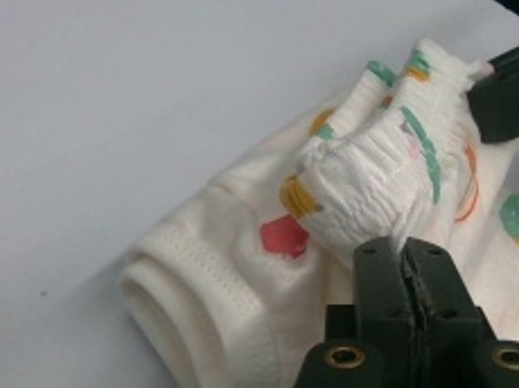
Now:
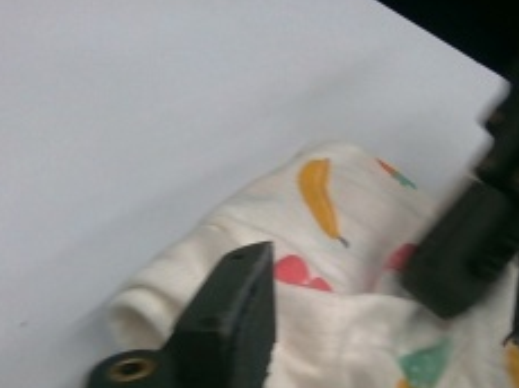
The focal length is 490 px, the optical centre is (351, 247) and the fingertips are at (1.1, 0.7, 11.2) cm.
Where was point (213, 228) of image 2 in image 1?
[219, 190]
